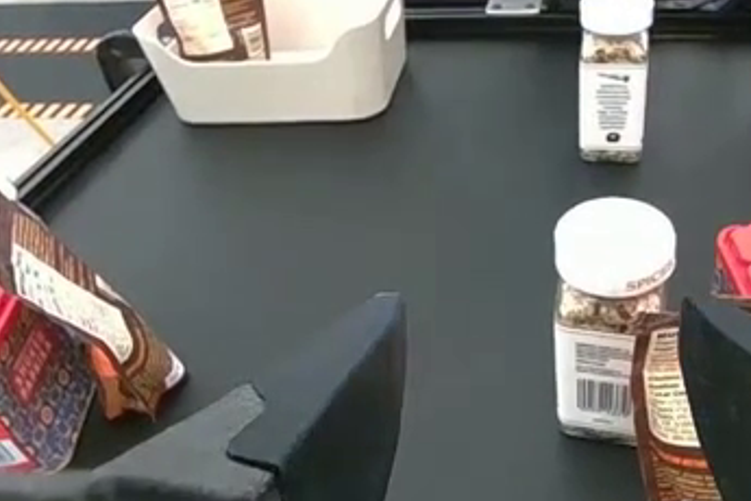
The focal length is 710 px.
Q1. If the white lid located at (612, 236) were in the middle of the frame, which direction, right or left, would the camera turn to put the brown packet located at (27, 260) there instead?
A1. left

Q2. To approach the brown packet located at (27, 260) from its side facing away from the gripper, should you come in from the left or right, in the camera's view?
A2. left

